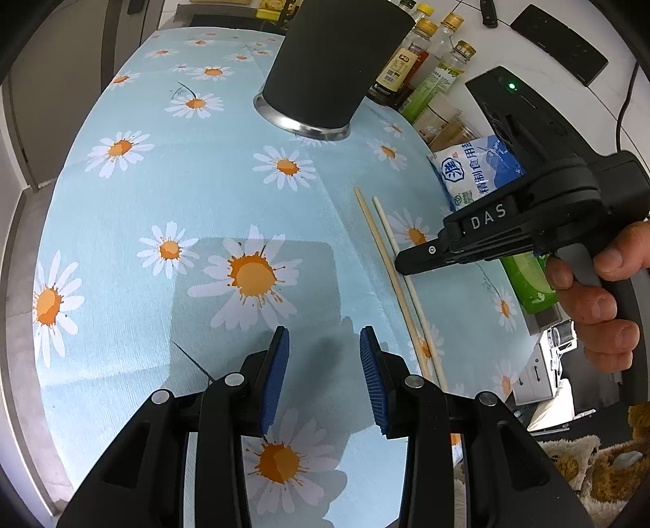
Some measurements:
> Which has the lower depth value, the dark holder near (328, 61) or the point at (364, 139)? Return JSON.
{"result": "dark holder near (328, 61)"}
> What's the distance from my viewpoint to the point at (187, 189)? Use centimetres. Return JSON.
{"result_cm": 14.5}
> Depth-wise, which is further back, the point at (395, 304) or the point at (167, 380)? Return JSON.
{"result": "point at (395, 304)"}
